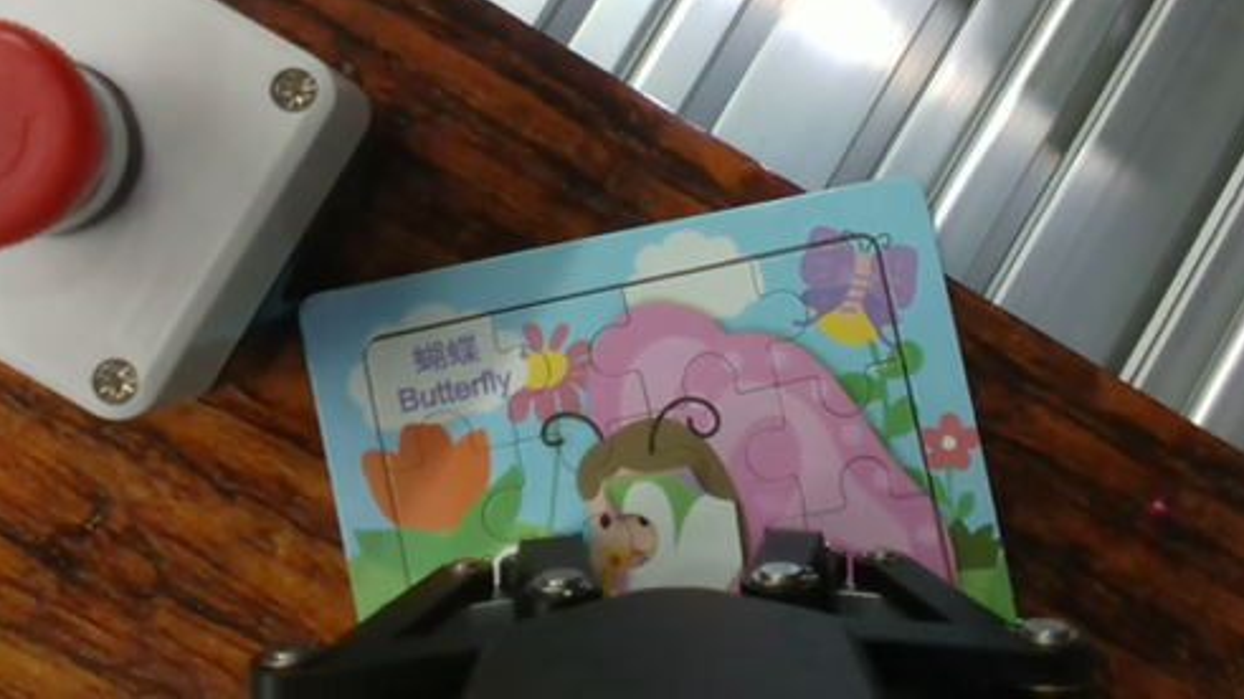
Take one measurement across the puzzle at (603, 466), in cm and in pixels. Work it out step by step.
True span ≈ 14.8 cm
Endpoints: (340, 519), (966, 394)
Span in pixels = √((966 - 340)² + (519 - 394)²) = 638 px
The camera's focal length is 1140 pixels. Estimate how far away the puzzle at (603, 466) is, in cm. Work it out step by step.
Distance from the camera = focal length · true span / span in pixels = 1140 · 14.8 / 638 = 26.4 cm
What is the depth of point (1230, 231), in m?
0.285
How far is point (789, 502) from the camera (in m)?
0.266
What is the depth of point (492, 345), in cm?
26.3
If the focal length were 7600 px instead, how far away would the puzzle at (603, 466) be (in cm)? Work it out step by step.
Distance from the camera = focal length · true span / span in pixels = 7600 · 14.8 / 638 = 176.3 cm
